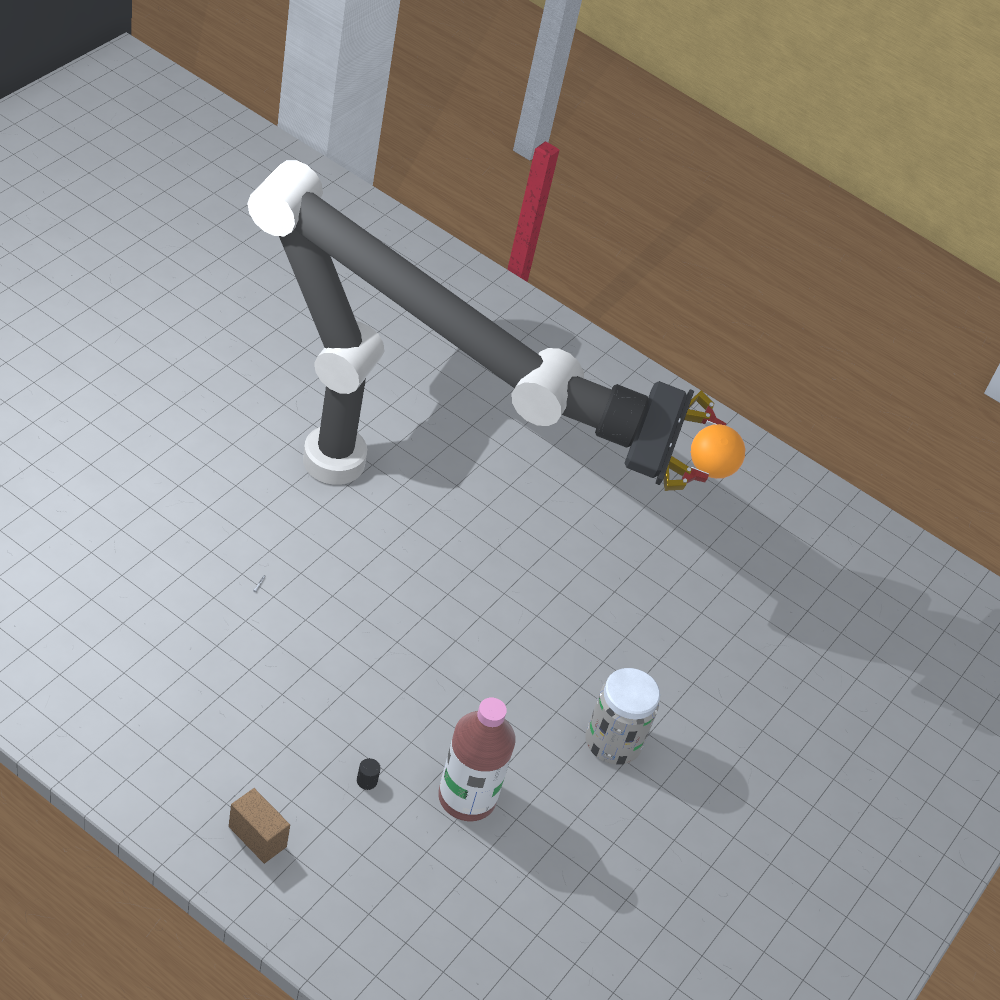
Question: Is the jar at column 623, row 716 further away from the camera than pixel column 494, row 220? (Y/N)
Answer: N

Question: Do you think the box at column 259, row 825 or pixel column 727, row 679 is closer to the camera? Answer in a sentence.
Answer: Of the box at column 259, row 825 and pixel column 727, row 679, the shallower in depth is the box at column 259, row 825.

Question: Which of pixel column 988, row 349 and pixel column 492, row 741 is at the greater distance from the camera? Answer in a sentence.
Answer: When pixel column 988, row 349 and pixel column 492, row 741 are compared by camera distance, the farther is pixel column 988, row 349.

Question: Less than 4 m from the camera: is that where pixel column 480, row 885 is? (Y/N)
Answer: Y

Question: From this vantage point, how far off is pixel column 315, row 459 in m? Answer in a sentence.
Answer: The distance from the camera to pixel column 315, row 459 is 2.34 m.

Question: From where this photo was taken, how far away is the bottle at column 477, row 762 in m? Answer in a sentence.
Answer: Judging by eye, the bottle at column 477, row 762 is 1.97 m from the camera.

